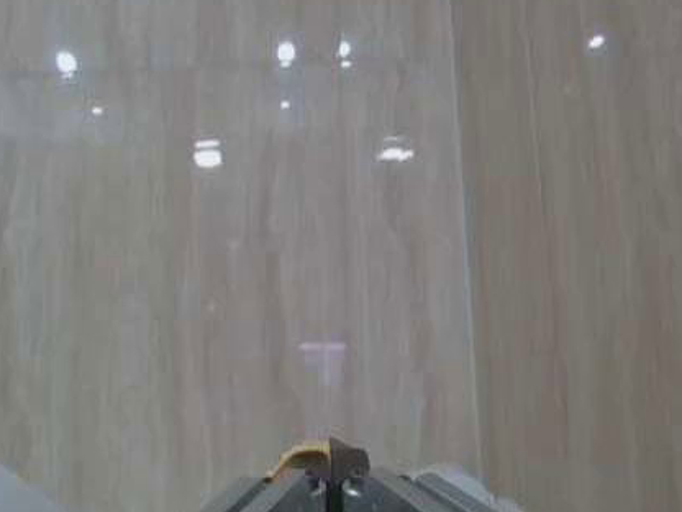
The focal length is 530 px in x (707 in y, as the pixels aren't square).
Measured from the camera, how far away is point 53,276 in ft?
2.427

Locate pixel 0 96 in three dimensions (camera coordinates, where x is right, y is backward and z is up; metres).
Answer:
(-0.519, -0.785, 0.183)

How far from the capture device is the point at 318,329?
0.760m

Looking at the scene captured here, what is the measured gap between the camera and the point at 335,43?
0.831 metres

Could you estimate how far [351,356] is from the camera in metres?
0.756

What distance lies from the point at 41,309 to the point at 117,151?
0.670ft

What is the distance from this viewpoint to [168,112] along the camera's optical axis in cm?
79.7

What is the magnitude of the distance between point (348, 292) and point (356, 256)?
0.042 m

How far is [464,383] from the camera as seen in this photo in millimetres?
756

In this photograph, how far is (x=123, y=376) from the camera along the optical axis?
2.374 ft

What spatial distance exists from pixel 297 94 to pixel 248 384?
336 millimetres

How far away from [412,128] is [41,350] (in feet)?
1.943

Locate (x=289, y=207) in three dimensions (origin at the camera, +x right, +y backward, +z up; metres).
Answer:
(-0.077, -0.787, 0.054)

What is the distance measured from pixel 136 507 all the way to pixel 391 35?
25.22 inches

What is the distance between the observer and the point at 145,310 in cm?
74.3

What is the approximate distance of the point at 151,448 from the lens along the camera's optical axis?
710 millimetres

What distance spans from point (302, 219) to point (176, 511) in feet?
1.174

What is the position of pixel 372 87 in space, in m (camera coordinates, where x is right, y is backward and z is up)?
(0.048, -0.823, 0.191)
